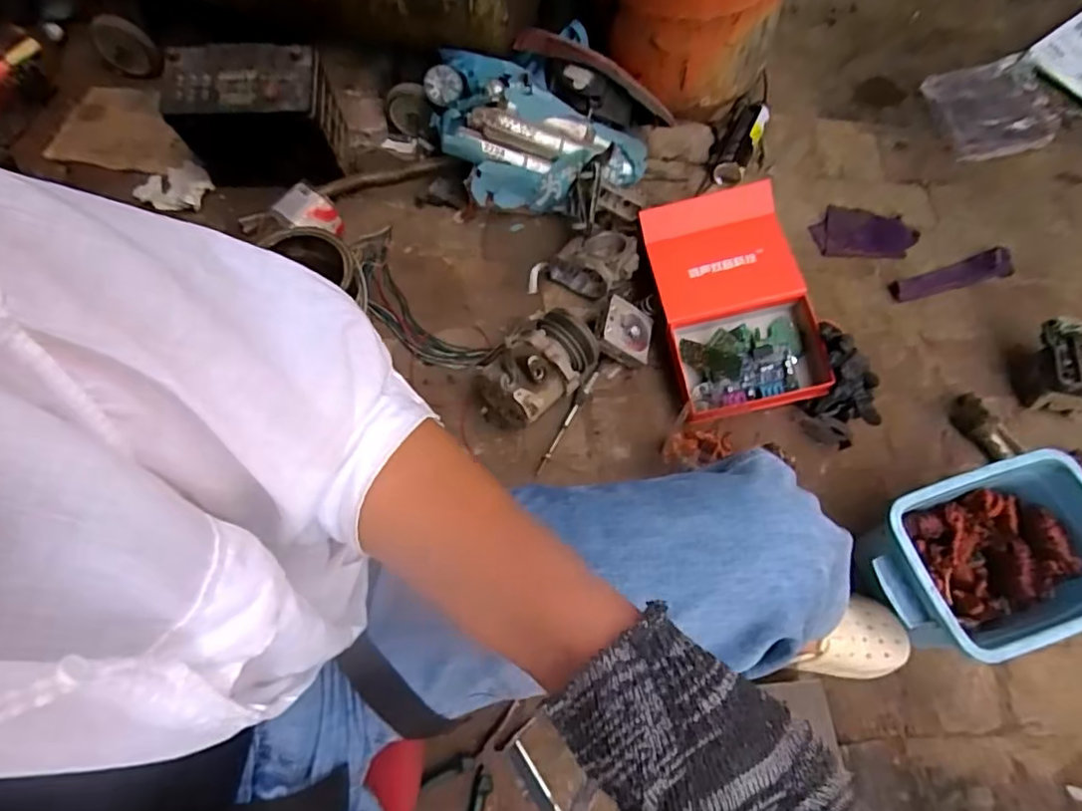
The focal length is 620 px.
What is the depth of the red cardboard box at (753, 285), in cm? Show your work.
Edges: (705, 192), (763, 410)
Actual size ≈ 34.3 cm
Apparent size = √((763 - 705)² + (410 - 192)²) = 226 px
Distance from the camera = focal length · actual size / apparent size = 620 · 34.3 / 226 = 94.1 cm
